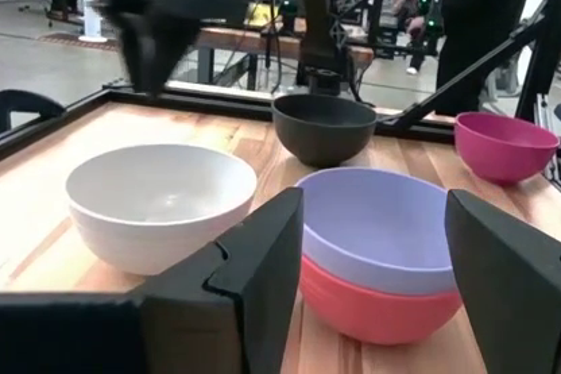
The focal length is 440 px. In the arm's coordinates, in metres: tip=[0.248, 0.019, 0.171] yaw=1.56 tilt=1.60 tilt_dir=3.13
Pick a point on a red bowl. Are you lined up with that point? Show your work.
Red bowl: at (372, 303)
Going straight down, the gripper lands: below the picture
Error right in the picture ≈ 0.023 m
Error up in the picture ≈ 0.116 m
Picture right, in the arm's axes = (cos(yaw), sin(yaw)) = (cos(1.56), sin(1.56)) = (0.011, 1.000)
Picture up, in the arm's axes = (-sin(yaw), cos(yaw)) = (-1.000, 0.011)
Move = error right * picture right + error up * picture up = 0.023 * (0.011, 1.000) + 0.116 * (-1.000, 0.011) = (-0.116, 0.024) m
Goal = tip + move = (0.248, 0.019) + (-0.116, 0.024) = (0.132, 0.043) m
Distance to move = sqrt((-0.116)^2 + 0.024^2) = 0.118 m
Lined up (within 0.02 m)? 0.118 >= 0.02, so no
